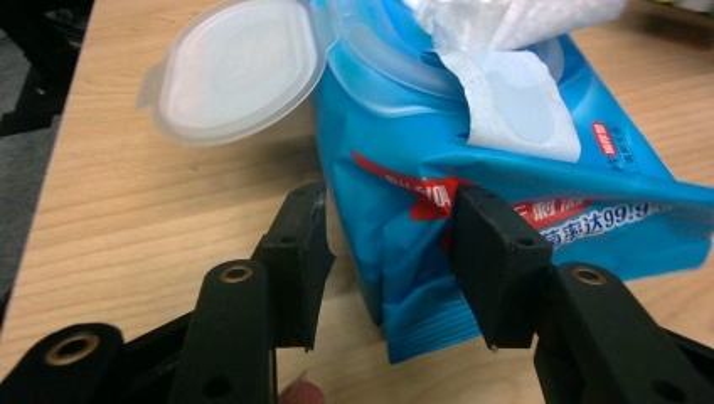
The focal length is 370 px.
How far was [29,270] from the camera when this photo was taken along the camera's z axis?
0.169 meters

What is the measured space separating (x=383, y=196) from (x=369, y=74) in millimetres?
55

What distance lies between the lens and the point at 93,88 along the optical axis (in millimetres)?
234

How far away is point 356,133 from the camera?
0.116 m

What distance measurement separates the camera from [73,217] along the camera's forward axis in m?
0.183

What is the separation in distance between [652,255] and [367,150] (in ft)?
0.357

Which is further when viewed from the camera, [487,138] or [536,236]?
[487,138]

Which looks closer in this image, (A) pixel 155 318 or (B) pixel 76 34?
(A) pixel 155 318

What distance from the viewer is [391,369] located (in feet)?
0.455

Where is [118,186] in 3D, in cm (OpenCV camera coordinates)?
(-12.6, -0.9, 19.2)

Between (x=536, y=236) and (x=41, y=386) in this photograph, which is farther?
(x=536, y=236)

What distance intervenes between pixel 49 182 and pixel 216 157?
90 mm

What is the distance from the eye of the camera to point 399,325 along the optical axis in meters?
0.114

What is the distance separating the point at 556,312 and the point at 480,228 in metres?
0.025

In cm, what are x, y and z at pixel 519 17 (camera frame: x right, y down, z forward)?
(5.6, -6.4, 12.6)

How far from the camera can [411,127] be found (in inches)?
4.87

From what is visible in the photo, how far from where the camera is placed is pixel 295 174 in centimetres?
19.1

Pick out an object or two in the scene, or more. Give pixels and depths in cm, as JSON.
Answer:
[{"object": "wipe", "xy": [502, 47], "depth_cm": 13.1}]
